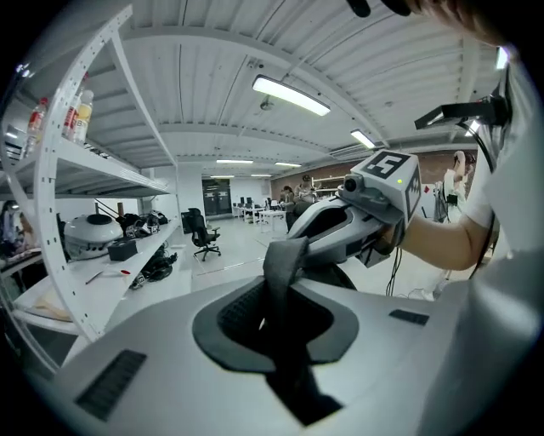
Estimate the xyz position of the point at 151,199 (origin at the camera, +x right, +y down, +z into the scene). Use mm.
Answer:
(-1765, -252, 1489)

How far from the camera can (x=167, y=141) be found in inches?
100.91

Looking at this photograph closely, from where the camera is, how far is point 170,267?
1045mm

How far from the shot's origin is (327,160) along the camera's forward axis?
4.783 m

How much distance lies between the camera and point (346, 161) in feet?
14.622

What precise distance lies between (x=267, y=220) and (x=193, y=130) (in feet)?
13.369

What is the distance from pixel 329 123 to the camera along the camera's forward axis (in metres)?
2.479

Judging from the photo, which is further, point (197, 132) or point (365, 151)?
point (365, 151)

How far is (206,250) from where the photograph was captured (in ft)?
9.263

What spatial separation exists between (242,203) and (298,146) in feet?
10.006

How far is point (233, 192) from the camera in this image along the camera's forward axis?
508.6 centimetres

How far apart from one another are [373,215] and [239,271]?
2.505m

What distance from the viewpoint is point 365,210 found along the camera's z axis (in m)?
0.136

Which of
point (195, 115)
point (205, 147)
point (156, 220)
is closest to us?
point (156, 220)

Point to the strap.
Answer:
[286, 259]

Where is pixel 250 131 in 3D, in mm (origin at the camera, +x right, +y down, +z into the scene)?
(-509, -2094, 2800)

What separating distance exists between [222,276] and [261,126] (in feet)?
10.965

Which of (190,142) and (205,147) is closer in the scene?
(190,142)
